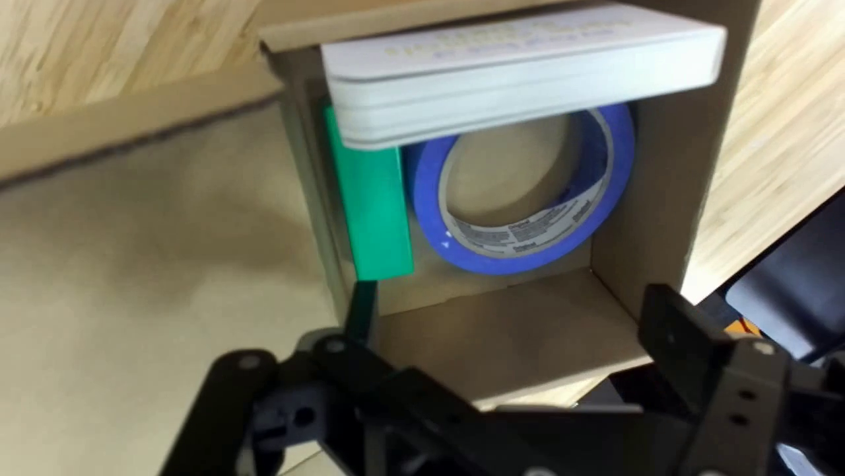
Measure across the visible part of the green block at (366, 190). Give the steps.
Physical size ≈ 2.7 cm
Edges: (341, 195), (403, 183)
Size in the image = √((403 - 341)² + (195 - 183)²) = 63 px
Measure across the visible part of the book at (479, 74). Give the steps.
Physical size ≈ 9.1 cm
Edges: (331, 100), (725, 33)
Size in the image = √((725 - 331)² + (100 - 33)²) = 400 px
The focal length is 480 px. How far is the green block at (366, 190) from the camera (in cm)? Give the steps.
Depth = focal length · physical size / size in the image = 480 · 2.7 / 63 = 20.6 cm
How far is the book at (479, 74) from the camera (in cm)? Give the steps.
Depth = focal length · physical size / size in the image = 480 · 9.1 / 400 = 10.9 cm
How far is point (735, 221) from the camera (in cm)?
29.8
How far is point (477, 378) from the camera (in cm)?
23.6
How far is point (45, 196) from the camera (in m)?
0.108
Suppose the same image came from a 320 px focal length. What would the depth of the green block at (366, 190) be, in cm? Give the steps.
Depth = focal length · physical size / size in the image = 320 · 2.7 / 63 = 13.7 cm
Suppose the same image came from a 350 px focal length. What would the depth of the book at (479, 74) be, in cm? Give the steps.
Depth = focal length · physical size / size in the image = 350 · 9.1 / 400 = 8.0 cm
